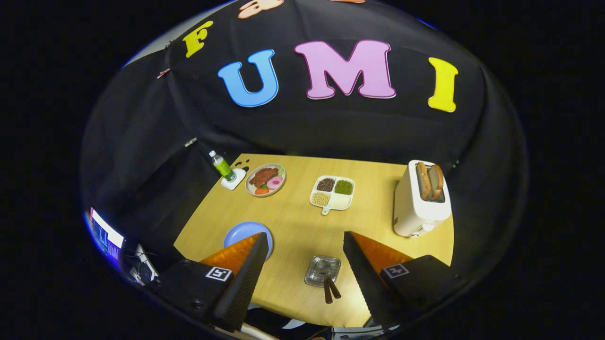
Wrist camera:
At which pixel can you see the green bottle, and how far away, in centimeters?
[222, 166], 70.6 centimeters
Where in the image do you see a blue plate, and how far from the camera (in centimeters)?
[241, 232], 52.1 centimeters
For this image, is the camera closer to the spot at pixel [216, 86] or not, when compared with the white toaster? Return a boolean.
False
